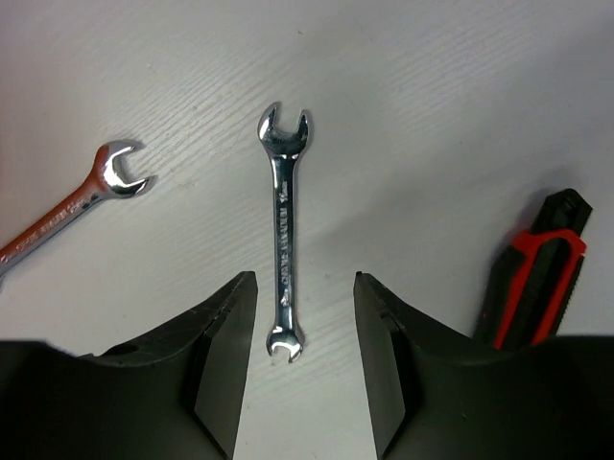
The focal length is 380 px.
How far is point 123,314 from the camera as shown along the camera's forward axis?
0.218m

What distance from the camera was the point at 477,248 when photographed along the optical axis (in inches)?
7.06

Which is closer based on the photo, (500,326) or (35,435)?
(35,435)

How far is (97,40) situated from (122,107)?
0.104 ft

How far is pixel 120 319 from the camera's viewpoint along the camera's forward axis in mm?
219

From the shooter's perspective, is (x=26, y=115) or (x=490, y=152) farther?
(x=26, y=115)

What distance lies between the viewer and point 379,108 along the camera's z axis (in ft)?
0.552

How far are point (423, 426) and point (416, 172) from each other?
0.422ft

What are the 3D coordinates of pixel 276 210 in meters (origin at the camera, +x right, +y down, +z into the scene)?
(-0.013, -0.009, 0.186)

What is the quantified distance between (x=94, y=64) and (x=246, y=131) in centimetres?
8.1

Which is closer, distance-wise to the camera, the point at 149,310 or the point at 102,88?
the point at 102,88

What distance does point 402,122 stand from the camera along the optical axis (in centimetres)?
16.8

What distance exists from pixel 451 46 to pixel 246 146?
0.100m

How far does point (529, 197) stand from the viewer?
17.0 cm

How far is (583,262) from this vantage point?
0.161 m

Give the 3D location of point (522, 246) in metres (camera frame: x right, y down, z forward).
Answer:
(0.096, 0.008, 0.165)

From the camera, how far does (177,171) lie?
0.621 feet
